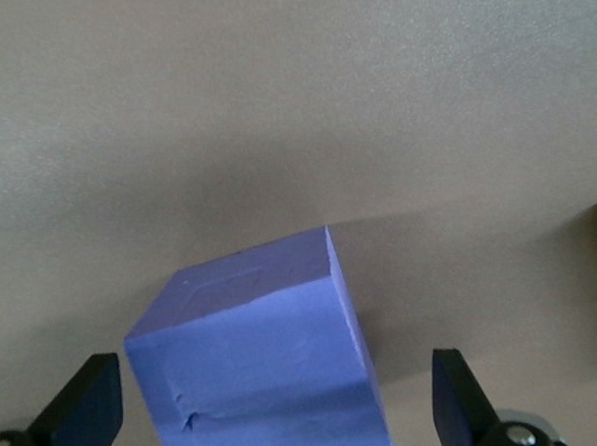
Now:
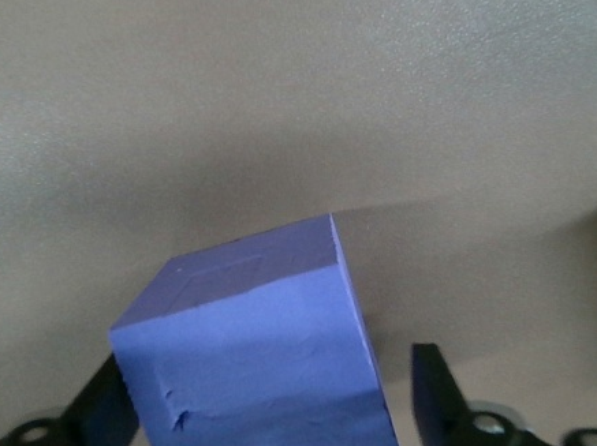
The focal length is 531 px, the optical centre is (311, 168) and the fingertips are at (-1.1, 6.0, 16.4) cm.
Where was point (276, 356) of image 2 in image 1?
[276, 361]
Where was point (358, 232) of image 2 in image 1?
[353, 243]
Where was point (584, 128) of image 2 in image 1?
[562, 141]
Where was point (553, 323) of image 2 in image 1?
[539, 325]
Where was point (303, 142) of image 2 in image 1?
[300, 159]
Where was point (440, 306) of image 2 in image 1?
[431, 310]
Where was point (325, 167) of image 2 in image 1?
[320, 182]
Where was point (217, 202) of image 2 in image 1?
[220, 217]
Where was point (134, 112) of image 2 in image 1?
[141, 135]
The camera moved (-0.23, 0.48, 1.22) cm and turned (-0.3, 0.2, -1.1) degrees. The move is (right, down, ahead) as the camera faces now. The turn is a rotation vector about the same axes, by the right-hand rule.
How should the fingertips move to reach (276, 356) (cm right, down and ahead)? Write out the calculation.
In image 1: (276, 361)
Lens distortion: small
Without the rotation = (276, 361) rotated by (0.3, -0.2, 1.1) degrees = (271, 357)
Disparity in x = 271 - 276 = -5 px, too small to triangulate
Estimated depth ~ 12.9 cm
Right of the camera = (x - centre x) * depth / focal length = (276 - 311) * 12.9 / 531 = -0.9 cm
Down from the camera = (y - centre y) * depth / focal length = (356 - 168) * 12.9 / 531 = 4.6 cm
From the fingertips = (right, down, depth) - fingertips = (-0.9, 4.6, 12.9) - (-1.1, 6.0, 16.4) = (0.2, -1.4, -3.5) cm
Between the fingers? maybe
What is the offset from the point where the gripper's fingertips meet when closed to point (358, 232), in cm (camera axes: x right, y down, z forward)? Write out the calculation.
In image 1: (353, 243)
Lens distortion: small
Without the rotation = (353, 243) rotated by (0.3, -0.2, 1.1) degrees = (350, 241)
Disparity in y = 241 - 232 = 9 px, too small to triangulate
Estimated depth ~ 18.5 cm
Right of the camera = (x - centre x) * depth / focal length = (358 - 311) * 18.5 / 531 = 1.6 cm
Down from the camera = (y - centre y) * depth / focal length = (232 - 168) * 18.5 / 531 = 2.2 cm
From the fingertips = (right, down, depth) - fingertips = (1.6, 2.2, 18.5) - (-1.1, 6.0, 16.4) = (2.7, -3.8, 2.1) cm
Between the fingers? no
